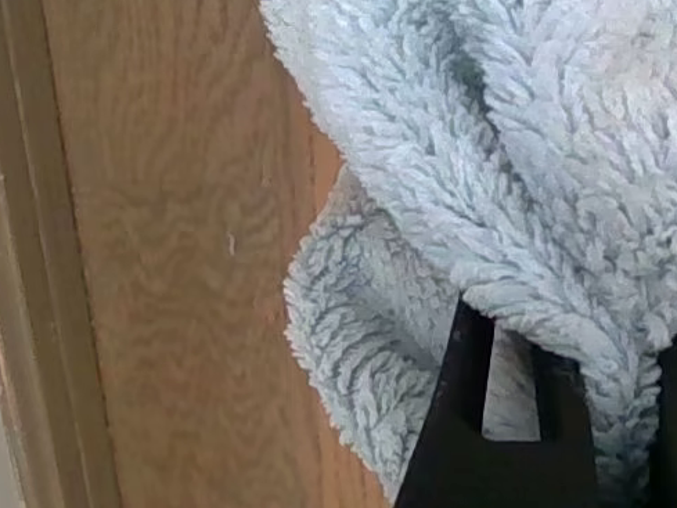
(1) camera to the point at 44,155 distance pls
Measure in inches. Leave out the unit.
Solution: 19.9
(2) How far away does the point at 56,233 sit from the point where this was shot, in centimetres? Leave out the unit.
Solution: 52.9
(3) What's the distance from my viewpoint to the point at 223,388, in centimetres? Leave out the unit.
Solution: 58.9
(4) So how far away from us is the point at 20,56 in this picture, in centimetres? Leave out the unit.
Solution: 47.4
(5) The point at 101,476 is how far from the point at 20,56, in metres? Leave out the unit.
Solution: 0.276
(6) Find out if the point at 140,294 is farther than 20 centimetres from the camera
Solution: Yes
